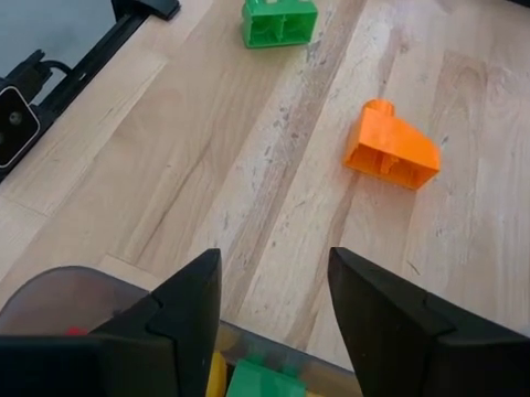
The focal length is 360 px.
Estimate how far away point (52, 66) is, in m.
0.270
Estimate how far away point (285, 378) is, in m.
0.156
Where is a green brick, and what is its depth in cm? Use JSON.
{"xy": [277, 22], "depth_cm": 32.0}
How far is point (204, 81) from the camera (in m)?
0.309
